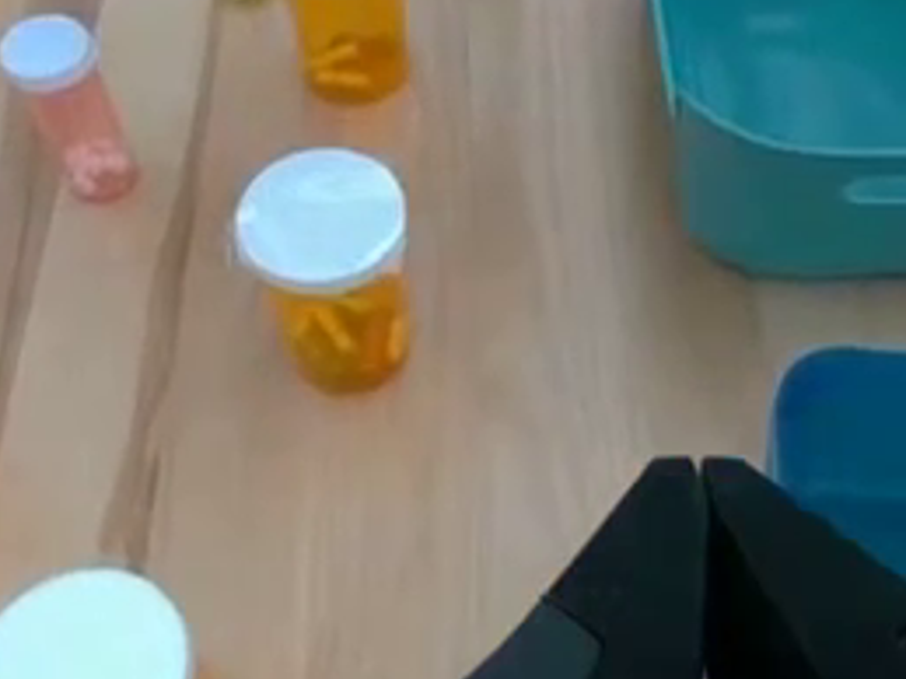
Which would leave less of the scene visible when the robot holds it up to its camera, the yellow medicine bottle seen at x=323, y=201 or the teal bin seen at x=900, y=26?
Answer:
The teal bin
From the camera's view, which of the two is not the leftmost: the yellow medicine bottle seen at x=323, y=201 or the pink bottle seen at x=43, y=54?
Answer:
The yellow medicine bottle
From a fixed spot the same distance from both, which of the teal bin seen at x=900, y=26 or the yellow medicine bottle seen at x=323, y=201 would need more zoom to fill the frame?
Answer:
The yellow medicine bottle
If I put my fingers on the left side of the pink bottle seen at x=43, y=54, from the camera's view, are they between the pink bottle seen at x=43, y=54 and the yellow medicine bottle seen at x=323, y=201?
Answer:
No
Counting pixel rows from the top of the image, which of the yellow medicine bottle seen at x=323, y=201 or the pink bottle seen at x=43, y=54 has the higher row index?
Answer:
The yellow medicine bottle
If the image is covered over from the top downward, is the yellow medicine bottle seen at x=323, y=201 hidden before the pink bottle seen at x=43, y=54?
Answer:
No
